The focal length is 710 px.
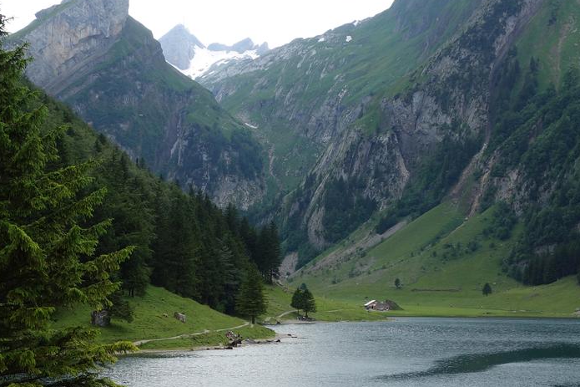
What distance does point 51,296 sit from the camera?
2399 centimetres

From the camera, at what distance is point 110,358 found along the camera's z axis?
24.1 m

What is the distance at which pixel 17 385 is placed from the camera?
70.8 ft

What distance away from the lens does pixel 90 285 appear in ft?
82.0

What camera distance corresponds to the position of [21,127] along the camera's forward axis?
79.2ft

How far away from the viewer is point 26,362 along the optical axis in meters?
22.2

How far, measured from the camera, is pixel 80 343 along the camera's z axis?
2417cm

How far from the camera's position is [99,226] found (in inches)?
1047

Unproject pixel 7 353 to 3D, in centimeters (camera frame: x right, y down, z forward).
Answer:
(-925, 522, 2228)

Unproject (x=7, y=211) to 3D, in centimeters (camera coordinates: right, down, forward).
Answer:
(-957, 61, 2327)

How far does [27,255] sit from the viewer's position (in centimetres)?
2280
